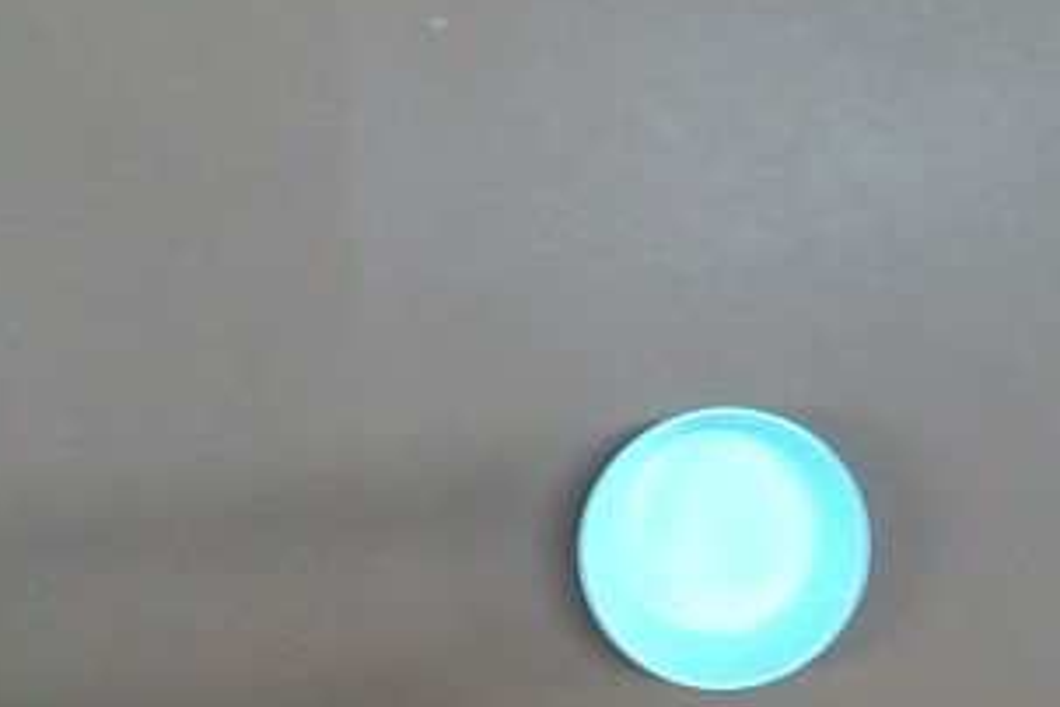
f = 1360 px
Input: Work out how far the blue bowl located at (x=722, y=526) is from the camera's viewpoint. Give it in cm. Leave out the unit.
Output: 60.3
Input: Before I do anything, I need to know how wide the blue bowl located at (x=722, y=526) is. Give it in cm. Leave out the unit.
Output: 12.6
